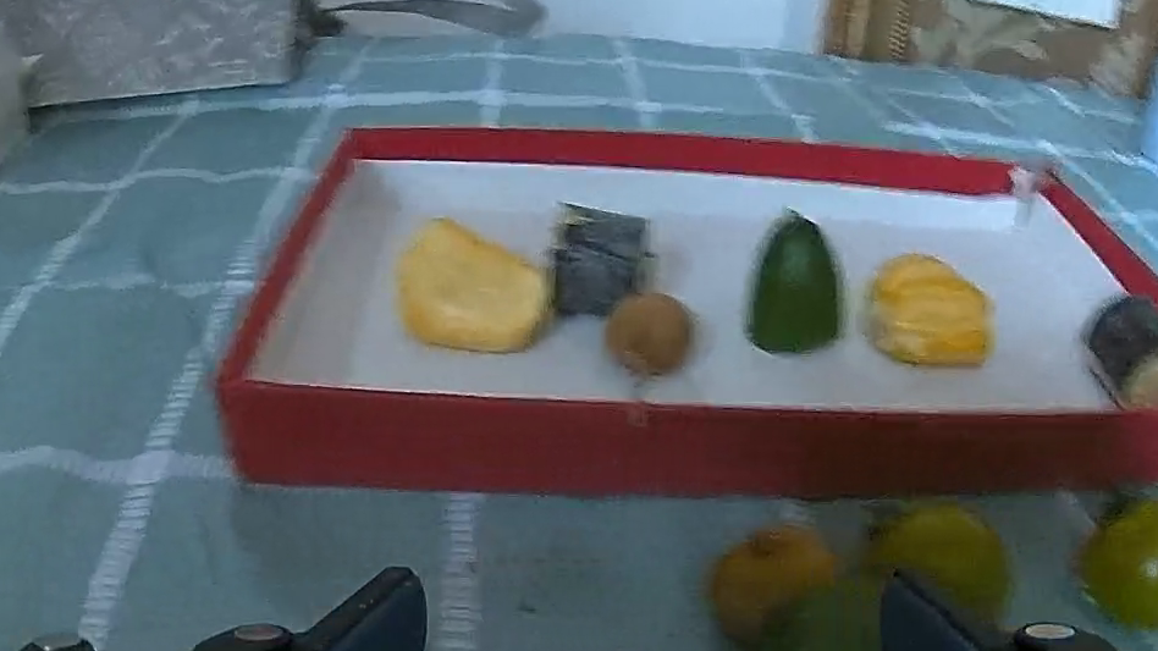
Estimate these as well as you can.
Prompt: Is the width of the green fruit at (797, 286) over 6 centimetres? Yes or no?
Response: No.

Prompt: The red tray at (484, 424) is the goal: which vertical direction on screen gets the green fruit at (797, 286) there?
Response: down

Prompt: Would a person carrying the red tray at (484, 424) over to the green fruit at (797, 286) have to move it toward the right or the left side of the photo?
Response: right

